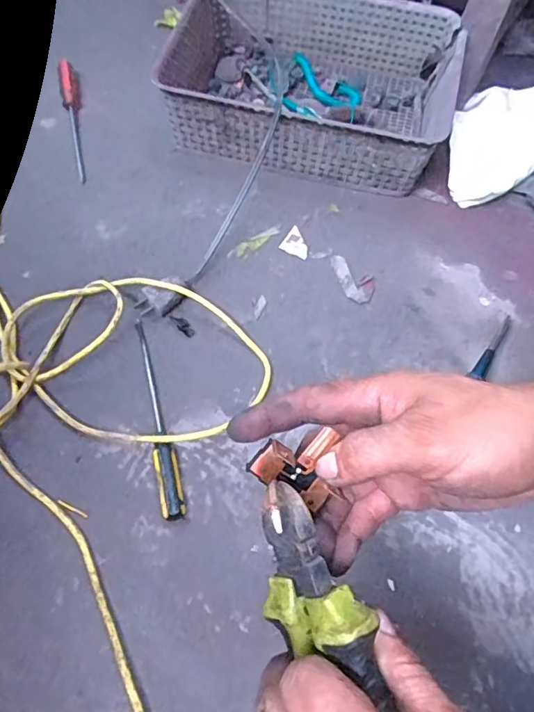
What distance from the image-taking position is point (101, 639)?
1.353ft

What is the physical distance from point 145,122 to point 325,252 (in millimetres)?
320

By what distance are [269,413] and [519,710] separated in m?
0.338

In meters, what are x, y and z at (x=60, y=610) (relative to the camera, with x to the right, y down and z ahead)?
(-0.167, 0.205, 0.423)

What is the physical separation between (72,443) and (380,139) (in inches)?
18.05

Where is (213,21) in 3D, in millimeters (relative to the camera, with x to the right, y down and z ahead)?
(-74, -467, 732)

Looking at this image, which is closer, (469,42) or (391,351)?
(391,351)

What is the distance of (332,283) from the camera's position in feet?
1.940

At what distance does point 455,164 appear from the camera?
2.483ft

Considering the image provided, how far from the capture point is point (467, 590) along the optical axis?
1.461 feet

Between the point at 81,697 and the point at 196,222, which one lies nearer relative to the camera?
the point at 81,697

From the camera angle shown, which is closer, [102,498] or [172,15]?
[102,498]

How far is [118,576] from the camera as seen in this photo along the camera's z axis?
1.423 feet

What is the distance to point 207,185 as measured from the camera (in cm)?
66.0

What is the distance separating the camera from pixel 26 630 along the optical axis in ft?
1.364

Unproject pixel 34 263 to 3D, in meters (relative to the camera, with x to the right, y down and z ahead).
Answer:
(-0.262, -0.105, 0.592)

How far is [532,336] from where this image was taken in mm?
566

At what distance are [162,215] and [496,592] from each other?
529 mm

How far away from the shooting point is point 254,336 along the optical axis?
0.554 m

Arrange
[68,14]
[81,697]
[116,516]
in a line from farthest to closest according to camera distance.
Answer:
1. [68,14]
2. [116,516]
3. [81,697]

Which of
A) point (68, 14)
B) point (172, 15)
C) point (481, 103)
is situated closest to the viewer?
point (481, 103)

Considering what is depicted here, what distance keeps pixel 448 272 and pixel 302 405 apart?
1.326 ft

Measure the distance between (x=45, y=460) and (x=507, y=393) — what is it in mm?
407
